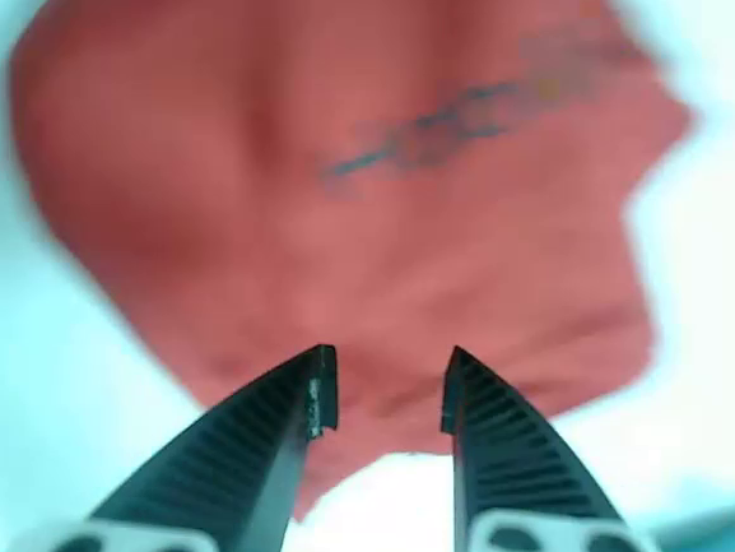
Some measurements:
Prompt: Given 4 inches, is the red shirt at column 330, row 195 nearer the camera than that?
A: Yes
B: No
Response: B

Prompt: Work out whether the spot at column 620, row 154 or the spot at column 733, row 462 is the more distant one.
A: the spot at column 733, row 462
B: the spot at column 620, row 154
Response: A

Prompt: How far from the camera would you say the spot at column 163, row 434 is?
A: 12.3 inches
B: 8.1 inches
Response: B

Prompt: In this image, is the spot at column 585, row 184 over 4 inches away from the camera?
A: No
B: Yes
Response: B

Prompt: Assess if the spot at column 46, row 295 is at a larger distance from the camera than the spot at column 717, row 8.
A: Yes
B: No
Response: A

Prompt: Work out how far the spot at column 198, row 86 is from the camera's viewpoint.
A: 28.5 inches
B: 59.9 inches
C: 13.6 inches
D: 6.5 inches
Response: D

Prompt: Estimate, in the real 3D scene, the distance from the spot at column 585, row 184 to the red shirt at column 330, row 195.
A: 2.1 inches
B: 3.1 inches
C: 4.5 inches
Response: B

